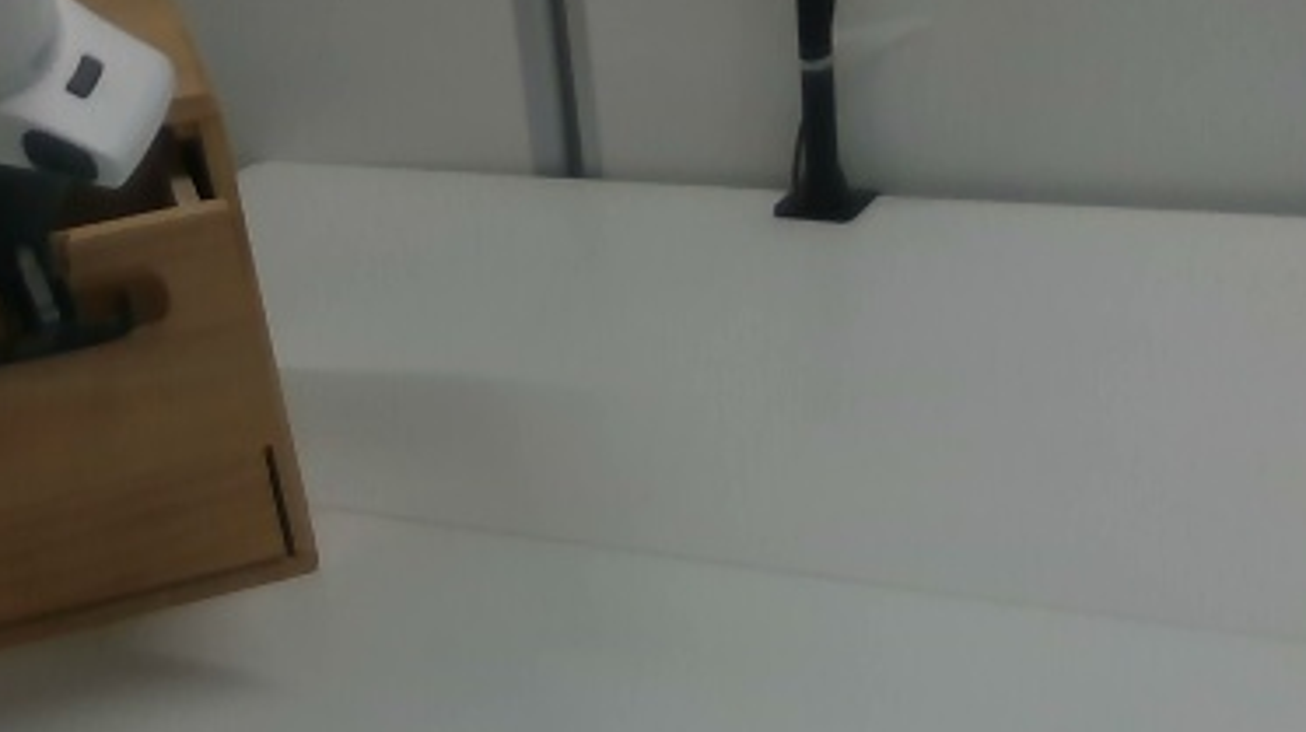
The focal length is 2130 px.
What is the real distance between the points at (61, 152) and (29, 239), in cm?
8.7
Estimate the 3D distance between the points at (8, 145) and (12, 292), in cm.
13.9
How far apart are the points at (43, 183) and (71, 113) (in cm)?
7.0
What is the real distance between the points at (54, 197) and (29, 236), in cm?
2.1
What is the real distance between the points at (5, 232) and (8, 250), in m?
0.012
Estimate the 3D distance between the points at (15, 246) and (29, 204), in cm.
2.5
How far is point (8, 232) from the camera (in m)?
0.967
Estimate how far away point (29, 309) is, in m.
1.002
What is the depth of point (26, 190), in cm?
95.1
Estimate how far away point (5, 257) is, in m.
0.980
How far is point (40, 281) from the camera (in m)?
0.991
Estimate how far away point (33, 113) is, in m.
0.888
